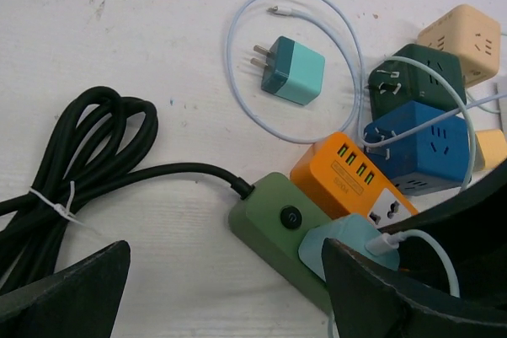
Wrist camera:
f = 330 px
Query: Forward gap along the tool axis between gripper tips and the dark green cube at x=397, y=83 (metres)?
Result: Around 0.176 metres.
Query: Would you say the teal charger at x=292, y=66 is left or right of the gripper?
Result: Right.
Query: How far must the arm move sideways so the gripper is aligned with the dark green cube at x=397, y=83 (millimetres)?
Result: Right 142 millimetres.
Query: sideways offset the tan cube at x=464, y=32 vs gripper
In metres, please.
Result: Right 0.212 metres.
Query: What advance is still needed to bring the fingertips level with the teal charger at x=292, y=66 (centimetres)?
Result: Around 16.5 centimetres.
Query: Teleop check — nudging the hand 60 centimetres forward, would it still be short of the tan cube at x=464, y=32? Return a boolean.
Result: False
